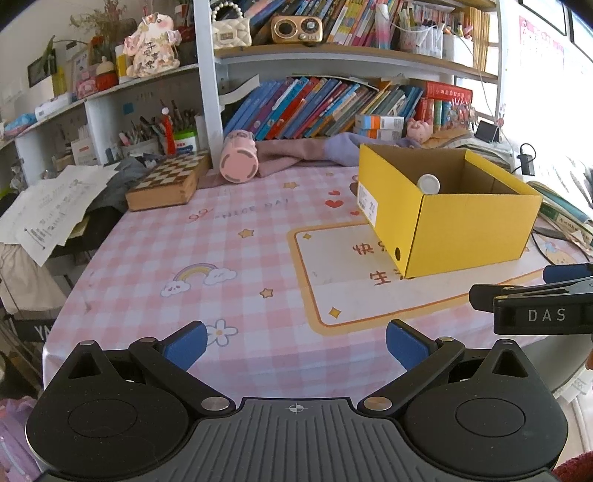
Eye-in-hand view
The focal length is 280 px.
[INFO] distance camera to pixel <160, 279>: 35.9 centimeters
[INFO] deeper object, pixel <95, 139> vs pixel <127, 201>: pixel <95, 139>
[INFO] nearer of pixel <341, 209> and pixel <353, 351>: pixel <353, 351>
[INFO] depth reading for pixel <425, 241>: 30.8 centimeters
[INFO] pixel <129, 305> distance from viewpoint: 31.7 centimeters
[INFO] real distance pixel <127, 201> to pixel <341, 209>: 49.0 centimeters
